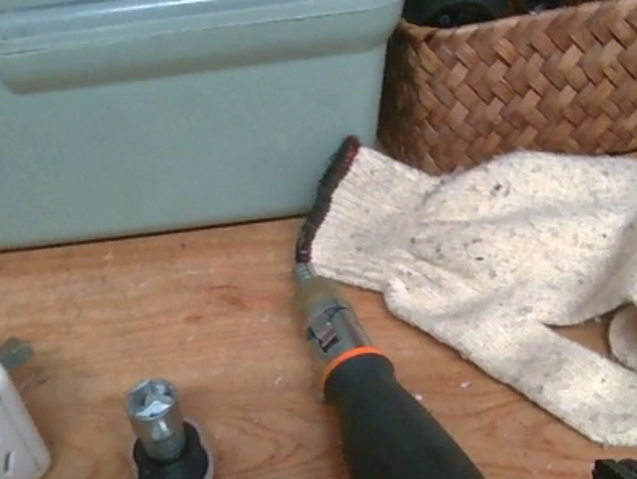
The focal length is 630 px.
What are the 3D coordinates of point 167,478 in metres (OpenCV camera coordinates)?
(-0.047, 0.075, 0.191)

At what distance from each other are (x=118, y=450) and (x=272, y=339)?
7.5 cm

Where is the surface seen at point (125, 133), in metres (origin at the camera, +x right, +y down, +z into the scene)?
(-0.086, -0.047, 0.277)

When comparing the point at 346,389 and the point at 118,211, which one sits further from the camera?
the point at 118,211

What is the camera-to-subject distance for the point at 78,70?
0.252m

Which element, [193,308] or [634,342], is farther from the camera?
[193,308]

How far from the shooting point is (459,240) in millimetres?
269

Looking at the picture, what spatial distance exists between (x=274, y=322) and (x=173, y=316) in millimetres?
45

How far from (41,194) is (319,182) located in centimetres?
13.4

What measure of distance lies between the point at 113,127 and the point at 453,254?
6.16 inches

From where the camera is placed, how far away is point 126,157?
286mm

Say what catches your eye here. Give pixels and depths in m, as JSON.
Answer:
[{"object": "ratchet", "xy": [173, 466], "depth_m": 0.194}, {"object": "knit glove", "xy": [526, 262], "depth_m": 0.262}]

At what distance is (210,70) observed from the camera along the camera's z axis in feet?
0.859

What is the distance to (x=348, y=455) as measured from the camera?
0.189m

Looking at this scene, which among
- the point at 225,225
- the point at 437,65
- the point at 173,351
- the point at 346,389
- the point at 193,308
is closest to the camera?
the point at 346,389

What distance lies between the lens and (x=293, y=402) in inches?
9.16

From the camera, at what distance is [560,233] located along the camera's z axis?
0.265 meters

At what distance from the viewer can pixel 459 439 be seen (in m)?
0.216
